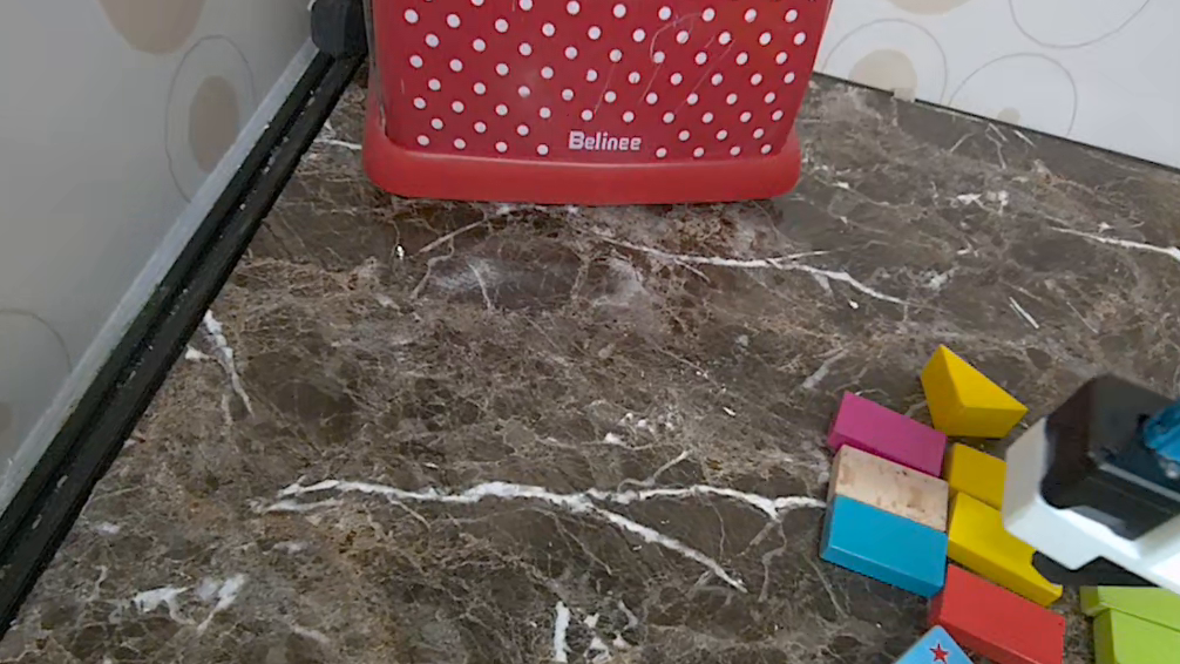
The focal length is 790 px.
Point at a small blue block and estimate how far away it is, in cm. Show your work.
Position in the image: (870, 540)
Edges: (824, 525), (945, 568)
Span in pixels = sqrt((945 - 824)**2 + (568 - 525)**2) = 128 px
Physical span ~ 6.4 cm
Depth = focal length * physical span / span in pixels = 790 * 6.4 / 128 = 39.5 cm
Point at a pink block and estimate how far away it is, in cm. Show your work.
Position in the image: (870, 428)
Edges: (835, 419), (946, 448)
Span in pixels = sqrt((946 - 835)**2 + (448 - 419)**2) = 115 px
Physical span ~ 6.4 cm
Depth = focal length * physical span / span in pixels = 790 * 6.4 / 115 = 44.0 cm
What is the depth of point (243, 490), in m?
0.375
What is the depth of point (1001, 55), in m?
0.636
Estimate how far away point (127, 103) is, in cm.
43.9
